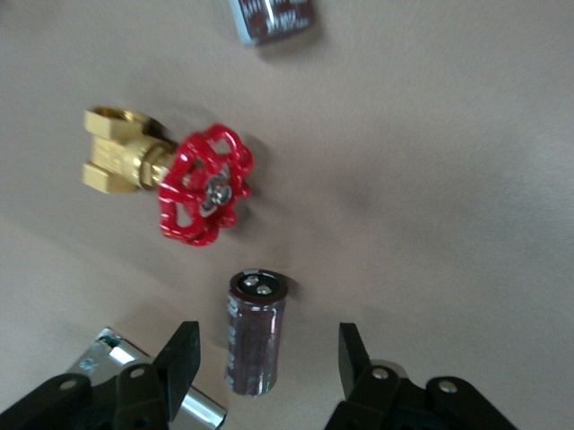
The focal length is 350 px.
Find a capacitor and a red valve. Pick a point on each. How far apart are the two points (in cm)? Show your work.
Capacitor: at (257, 290), depth ≈ 17.0 cm
Red valve: at (204, 181), depth ≈ 12.9 cm
Gap across the image ≈ 5.2 cm
Depth gap = 17.0 - 12.9 = 4.1 cm
Straight-line distance = √(gap across the image² + depth gap²) = √(5.2² + 4.1²) = 6.6 cm
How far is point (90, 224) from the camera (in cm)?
19.1
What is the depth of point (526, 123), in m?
0.14
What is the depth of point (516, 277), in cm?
16.6
